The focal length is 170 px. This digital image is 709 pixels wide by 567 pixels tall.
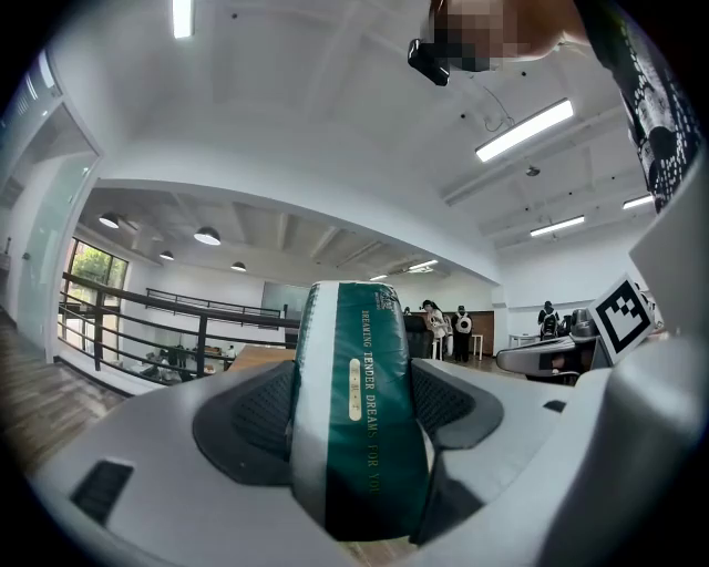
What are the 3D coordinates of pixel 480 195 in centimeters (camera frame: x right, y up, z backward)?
(261.9, 176.7, -274.9)

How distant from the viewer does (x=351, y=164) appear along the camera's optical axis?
2.08 metres

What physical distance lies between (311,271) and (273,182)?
579.7cm

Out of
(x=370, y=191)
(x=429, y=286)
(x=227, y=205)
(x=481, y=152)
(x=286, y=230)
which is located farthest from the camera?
(x=429, y=286)

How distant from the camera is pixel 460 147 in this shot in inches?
78.84

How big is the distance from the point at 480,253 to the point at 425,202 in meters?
2.04

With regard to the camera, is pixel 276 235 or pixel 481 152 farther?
pixel 276 235

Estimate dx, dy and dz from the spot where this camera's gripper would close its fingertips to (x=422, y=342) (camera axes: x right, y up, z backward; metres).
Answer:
(0.712, -0.592, -1.500)

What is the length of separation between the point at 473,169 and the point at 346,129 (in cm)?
232.2

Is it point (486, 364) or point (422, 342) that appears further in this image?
point (486, 364)

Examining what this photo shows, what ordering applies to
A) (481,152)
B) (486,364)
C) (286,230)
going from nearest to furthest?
(481,152) < (486,364) < (286,230)

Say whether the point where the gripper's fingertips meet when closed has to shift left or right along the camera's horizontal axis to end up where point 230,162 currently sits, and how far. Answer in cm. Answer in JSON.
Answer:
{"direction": "left", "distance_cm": 134.5}

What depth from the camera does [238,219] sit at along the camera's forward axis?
14.360 feet

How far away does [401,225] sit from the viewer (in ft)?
7.50

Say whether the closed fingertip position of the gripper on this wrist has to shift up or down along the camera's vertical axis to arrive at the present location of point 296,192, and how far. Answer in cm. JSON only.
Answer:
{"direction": "up", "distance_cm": 102.0}

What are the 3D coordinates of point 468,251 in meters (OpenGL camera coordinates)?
(2.418, 0.610, -3.106)

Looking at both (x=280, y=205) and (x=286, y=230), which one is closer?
(x=280, y=205)

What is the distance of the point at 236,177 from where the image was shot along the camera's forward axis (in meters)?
1.37

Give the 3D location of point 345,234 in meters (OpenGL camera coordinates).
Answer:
(-0.253, 1.435, -5.029)

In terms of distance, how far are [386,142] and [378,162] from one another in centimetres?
40.1

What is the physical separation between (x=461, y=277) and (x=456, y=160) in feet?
13.11

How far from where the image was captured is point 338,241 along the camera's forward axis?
5580 mm

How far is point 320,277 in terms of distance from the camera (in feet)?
24.16

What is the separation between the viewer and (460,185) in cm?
273.1

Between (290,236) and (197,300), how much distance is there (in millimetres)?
4492

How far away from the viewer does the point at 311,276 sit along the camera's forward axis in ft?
23.64

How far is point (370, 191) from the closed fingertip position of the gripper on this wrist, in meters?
2.43
